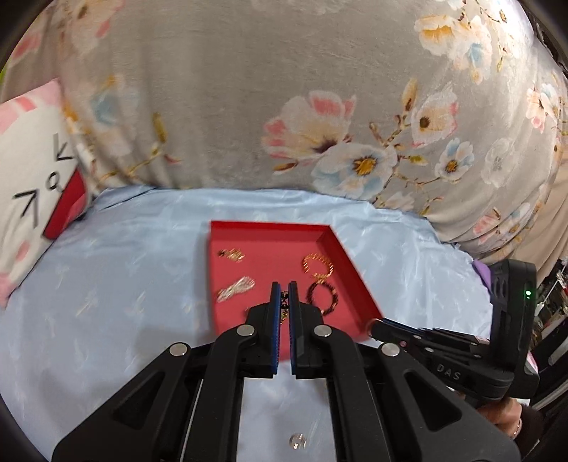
Is the spot at pixel (429, 258) at a shallower depth than the spot at pixel (445, 92)? True or false?
False.
Estimate the camera's range to the spot at pixel (450, 310). Roughly is fine. Reply in plain English.
40 cm from the camera.
How much further from the lens than the spot at pixel (115, 180) is the spot at pixel (341, 186)? Roughly is fine. Reply in plain English.
Something like 15 cm.
Work out how far the spot at pixel (429, 125) is from the spot at pixel (341, 186). Roughly is fine. Reply in plain English.
That's roughly 30 cm.
Guess how far the spot at pixel (304, 188) is from the lens. Roughly is fine. Reply in plain English.
Approximately 55 cm.
